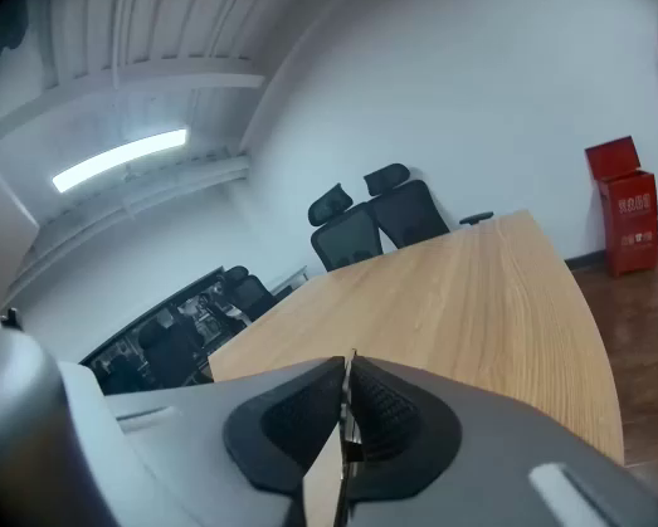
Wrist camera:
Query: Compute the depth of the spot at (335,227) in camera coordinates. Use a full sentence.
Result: The depth of the spot at (335,227) is 1084 mm.
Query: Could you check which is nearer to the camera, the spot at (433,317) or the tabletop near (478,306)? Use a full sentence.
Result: Between the spot at (433,317) and the tabletop near (478,306), the one that comes first in depth is the tabletop near (478,306).
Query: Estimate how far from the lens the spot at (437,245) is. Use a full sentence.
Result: The z-distance from the camera to the spot at (437,245) is 505 mm.
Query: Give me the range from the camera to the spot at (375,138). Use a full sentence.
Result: Measured from the camera, the spot at (375,138) is 1096 mm away.
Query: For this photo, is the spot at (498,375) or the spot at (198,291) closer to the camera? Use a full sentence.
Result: Comparing the spot at (498,375) and the spot at (198,291), the smaller distance from the camera belongs to the spot at (498,375).
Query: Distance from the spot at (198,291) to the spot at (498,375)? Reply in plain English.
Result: Straight-line distance, the spot at (498,375) to the spot at (198,291): 2736 mm.
